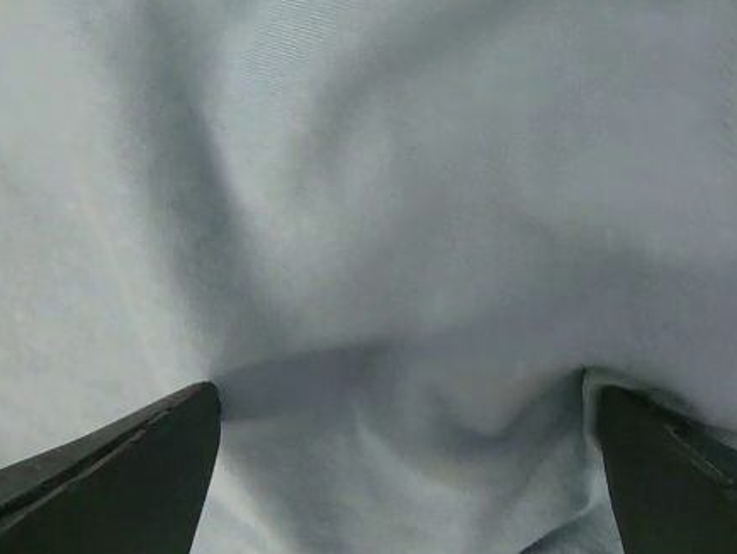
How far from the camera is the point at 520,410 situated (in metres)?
0.14

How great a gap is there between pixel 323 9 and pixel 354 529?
0.399 feet

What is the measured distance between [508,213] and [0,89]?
0.418 ft

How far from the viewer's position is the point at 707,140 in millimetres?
119

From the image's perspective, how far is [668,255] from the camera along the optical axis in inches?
4.91

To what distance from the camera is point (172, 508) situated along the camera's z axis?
12.5 cm

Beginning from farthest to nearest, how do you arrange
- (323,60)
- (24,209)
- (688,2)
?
1. (24,209)
2. (323,60)
3. (688,2)

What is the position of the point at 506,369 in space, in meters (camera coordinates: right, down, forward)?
(0.030, 0.020, 0.141)

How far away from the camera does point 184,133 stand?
0.509ft

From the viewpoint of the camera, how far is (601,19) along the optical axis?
120mm

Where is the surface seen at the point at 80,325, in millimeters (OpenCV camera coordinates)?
(-78, 13, 188)

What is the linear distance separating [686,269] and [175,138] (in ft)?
0.37

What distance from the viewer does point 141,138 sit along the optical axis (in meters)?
0.16

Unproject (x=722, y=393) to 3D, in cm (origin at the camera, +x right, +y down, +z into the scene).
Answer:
(7.1, 2.3, 12.6)

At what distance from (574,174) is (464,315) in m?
0.04

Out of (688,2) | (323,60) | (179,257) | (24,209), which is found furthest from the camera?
(24,209)

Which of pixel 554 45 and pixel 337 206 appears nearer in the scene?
pixel 554 45

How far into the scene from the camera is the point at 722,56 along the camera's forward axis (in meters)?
0.12

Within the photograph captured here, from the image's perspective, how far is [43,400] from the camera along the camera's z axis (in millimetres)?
204

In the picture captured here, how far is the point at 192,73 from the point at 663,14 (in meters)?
0.10

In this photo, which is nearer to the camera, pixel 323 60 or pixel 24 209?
pixel 323 60

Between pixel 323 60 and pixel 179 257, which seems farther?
pixel 179 257

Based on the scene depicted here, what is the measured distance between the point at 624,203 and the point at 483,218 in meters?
0.03
